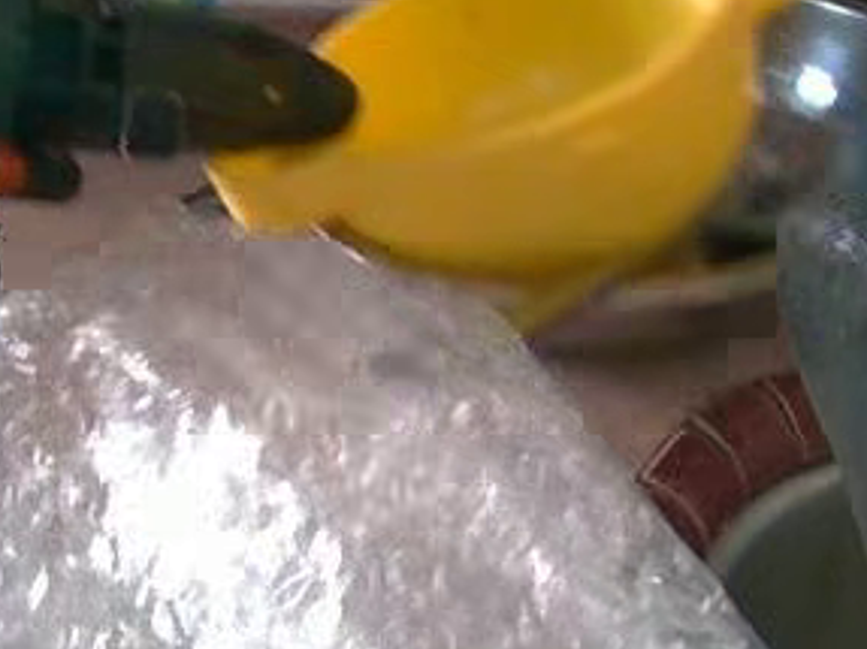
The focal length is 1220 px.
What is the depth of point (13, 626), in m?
0.15
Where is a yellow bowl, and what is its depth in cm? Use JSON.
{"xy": [545, 179], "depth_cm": 23.7}
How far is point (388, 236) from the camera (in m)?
0.25
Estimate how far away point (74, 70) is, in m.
0.23
